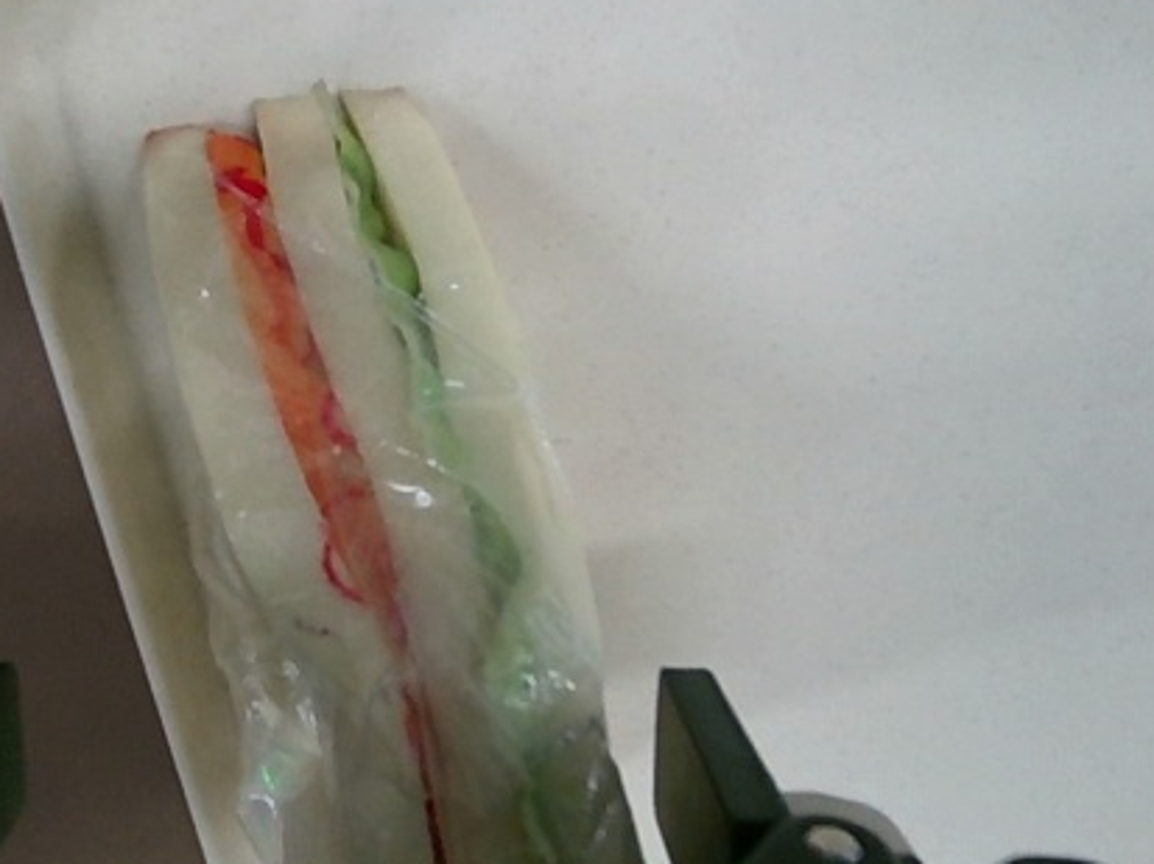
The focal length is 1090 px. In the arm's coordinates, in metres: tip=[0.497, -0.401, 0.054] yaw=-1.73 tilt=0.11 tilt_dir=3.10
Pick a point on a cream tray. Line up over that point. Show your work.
Cream tray: at (867, 155)
Where the gripper would land: (346, 683)
Gap right in the picture: about 0.093 m
Gap up in the picture: about 0.073 m
Picture right, in the arm's axes = (cos(yaw), sin(yaw)) = (cos(-1.73), sin(-1.73)) = (-0.159, -0.987)
Picture up, in the arm's axes = (-sin(yaw), cos(yaw)) = (0.987, -0.159)
Move = gap right * picture right + gap up * picture up = 0.093 * (-0.159, -0.987) + 0.073 * (0.987, -0.159) = (0.057, -0.103) m
Target = tip + move = (0.497, -0.401) + (0.057, -0.103) = (0.554, -0.504) m
Length of the move = sqrt(0.057^2 + (-0.103)^2) = 0.118 m
Lined up already (within 0.02 m)? 0.118 >= 0.02, so no
